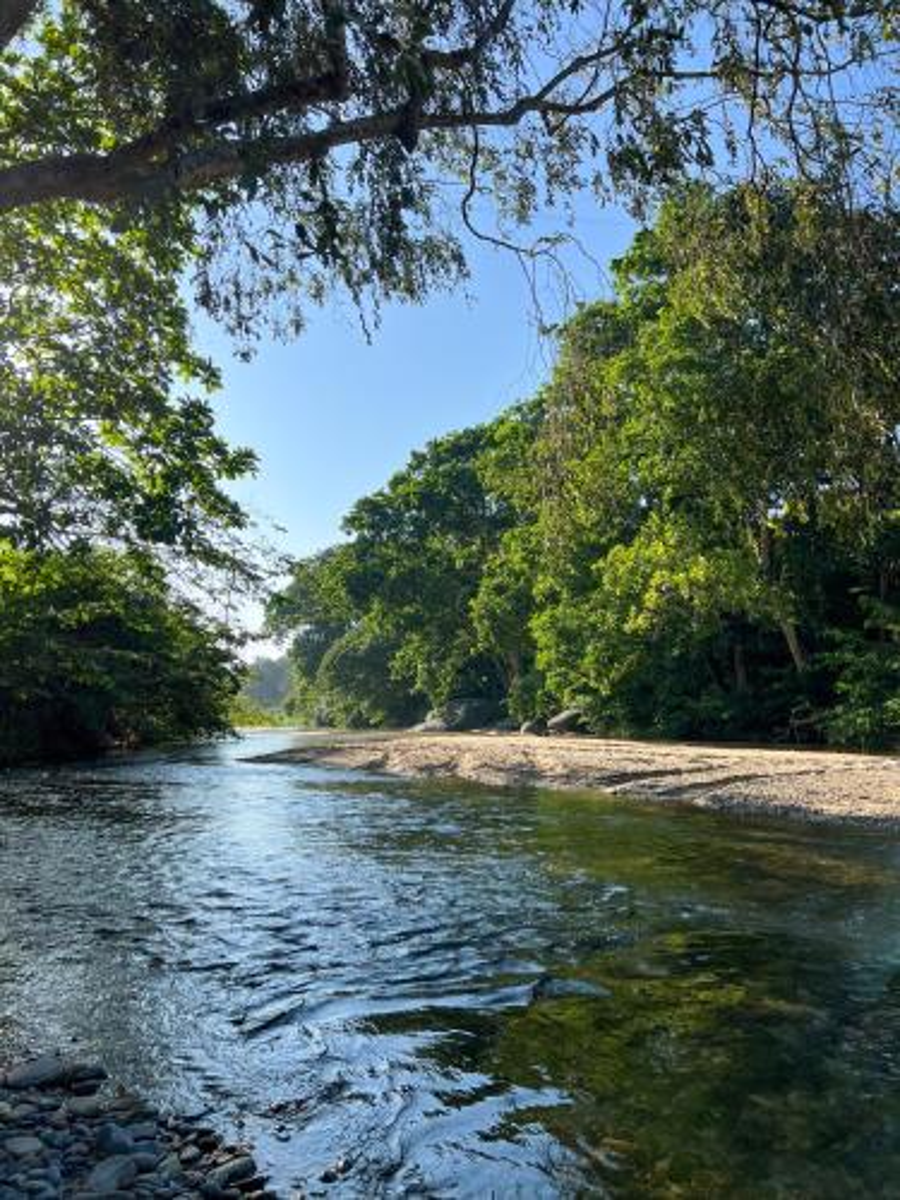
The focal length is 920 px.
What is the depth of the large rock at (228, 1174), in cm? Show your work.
Edge pixels: (207, 1183), (255, 1164)
Physical size ≈ 22.6 cm
Size in the image = √((255 - 207)² + (1183 - 1164)²) = 52 px
Depth = focal length × physical size / size in the image = 920 × 22.6 / 52 = 399.8 cm
